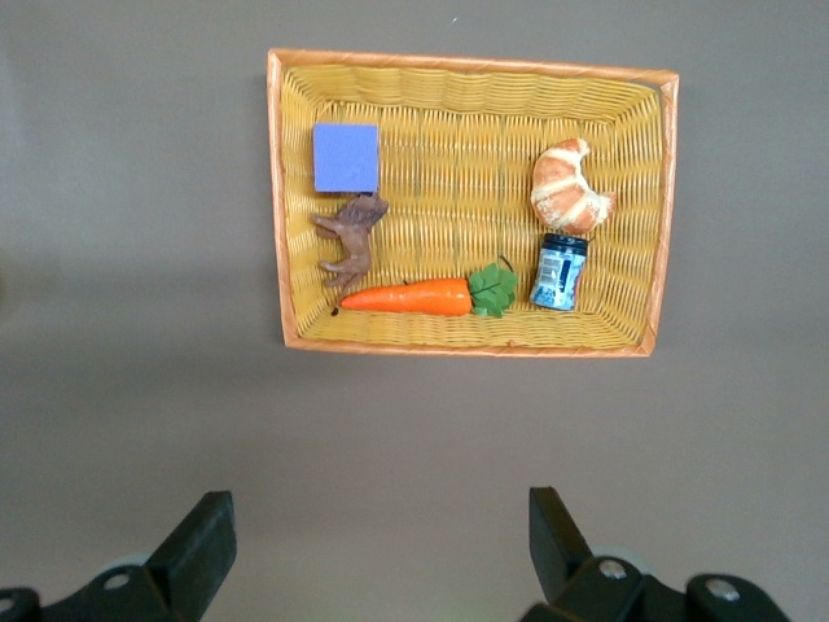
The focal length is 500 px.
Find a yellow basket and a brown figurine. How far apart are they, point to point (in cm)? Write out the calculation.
Yellow basket: pixel (468, 123), depth ≈ 53.1 cm
Brown figurine: pixel (355, 219), depth ≈ 52.1 cm
Difference across the image ≈ 15.8 cm
Depth difference = 53.1 − 52.1 = 1.0 cm
Straight-line distance = √(difference across the image² + depth difference²) = √(15.8² + 1.0²) = 15.8 cm
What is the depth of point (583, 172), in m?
0.55
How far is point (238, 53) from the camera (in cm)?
50.8
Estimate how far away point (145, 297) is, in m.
0.55
